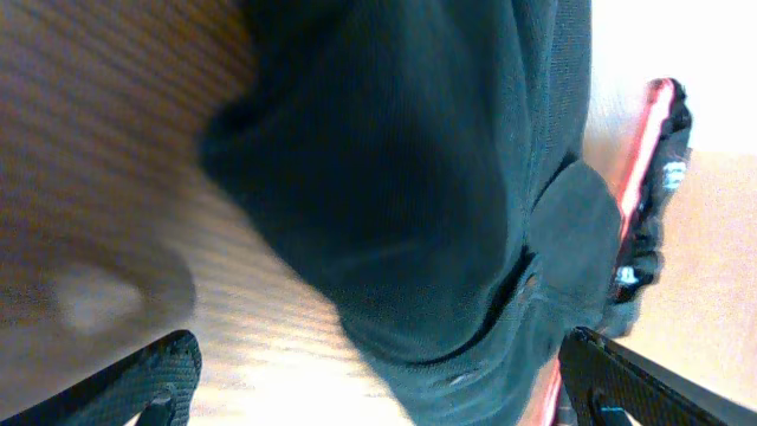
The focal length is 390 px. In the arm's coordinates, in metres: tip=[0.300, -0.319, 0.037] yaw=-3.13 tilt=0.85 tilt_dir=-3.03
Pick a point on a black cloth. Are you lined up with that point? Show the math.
Black cloth: at (393, 152)
Where the gripper would land if lowered straight down: (271, 281)
Offset right in the picture ≈ 0.011 m
Offset up in the picture ≈ 0.047 m
Picture right, in the arm's axes = (cos(yaw), sin(yaw)) = (cos(-3.13), sin(-3.13)) = (-1.000, -0.012)
Picture up, in the arm's axes = (-sin(yaw), cos(yaw)) = (0.012, -1.000)
Move = offset right · picture right + offset up · picture up = 0.011 · (-1.000, -0.012) + 0.047 · (0.012, -1.000) = (-0.010, -0.047) m
New position = tip + move = (0.300, -0.319) + (-0.010, -0.047) = (0.290, -0.366) m
Length of the move = √((-0.010)² + (-0.047)²) = 0.048 m
Lined up (within 0.02 m)? 0.048 ≥ 0.02, so no
